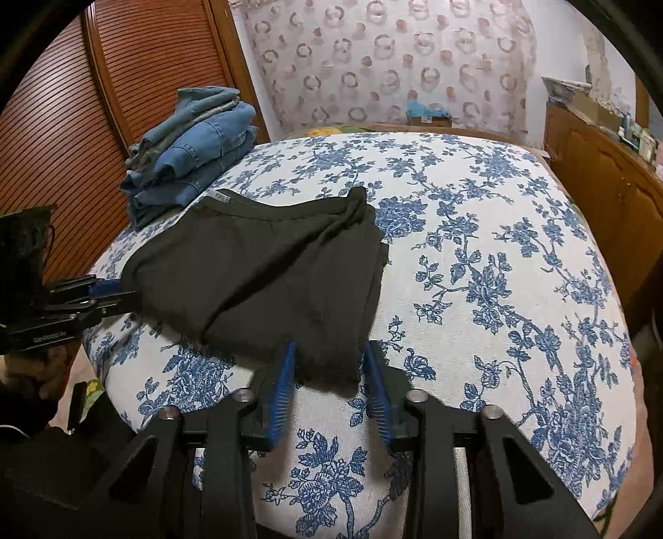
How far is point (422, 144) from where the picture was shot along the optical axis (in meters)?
0.33

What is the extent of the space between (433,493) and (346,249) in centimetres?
15.6

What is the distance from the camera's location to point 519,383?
11.2 cm

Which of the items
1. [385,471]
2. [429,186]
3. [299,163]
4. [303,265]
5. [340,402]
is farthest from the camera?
[299,163]

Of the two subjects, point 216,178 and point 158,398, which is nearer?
point 158,398

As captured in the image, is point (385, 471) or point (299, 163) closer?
point (385, 471)

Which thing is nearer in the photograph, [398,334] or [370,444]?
[370,444]

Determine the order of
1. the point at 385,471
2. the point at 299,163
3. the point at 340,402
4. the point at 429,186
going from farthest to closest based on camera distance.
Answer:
1. the point at 299,163
2. the point at 429,186
3. the point at 340,402
4. the point at 385,471

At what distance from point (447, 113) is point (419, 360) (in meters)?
2.02

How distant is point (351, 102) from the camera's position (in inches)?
67.60

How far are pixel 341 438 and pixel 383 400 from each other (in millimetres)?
56

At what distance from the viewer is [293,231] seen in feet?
0.65

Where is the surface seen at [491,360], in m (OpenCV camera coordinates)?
(0.094, 0.039, 0.126)

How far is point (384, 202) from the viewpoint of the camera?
0.24m

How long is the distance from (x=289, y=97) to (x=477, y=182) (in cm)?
224.9

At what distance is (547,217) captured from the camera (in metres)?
0.19

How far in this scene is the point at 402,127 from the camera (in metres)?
1.15

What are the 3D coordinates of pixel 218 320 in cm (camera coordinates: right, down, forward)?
(-6.8, 1.9, 16.2)

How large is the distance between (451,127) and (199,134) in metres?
1.92

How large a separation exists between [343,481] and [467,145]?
428 millimetres

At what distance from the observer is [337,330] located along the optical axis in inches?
5.57

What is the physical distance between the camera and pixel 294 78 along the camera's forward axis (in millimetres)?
1674

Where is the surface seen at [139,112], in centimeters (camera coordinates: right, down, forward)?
(-65.2, -62.3, 60.1)
